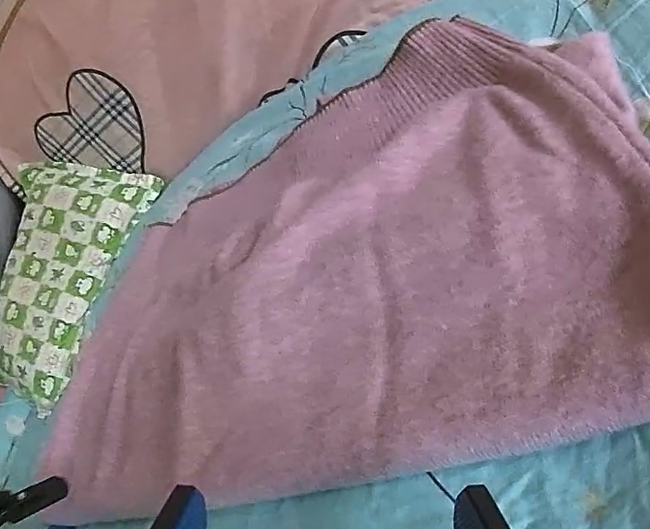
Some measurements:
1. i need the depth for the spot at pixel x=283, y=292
roughly 272 mm
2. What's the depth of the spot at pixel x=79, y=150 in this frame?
roughly 635 mm
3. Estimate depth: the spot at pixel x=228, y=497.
roughly 210 mm
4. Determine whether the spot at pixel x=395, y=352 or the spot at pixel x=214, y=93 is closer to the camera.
the spot at pixel x=395, y=352
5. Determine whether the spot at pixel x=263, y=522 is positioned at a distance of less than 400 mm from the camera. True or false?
true
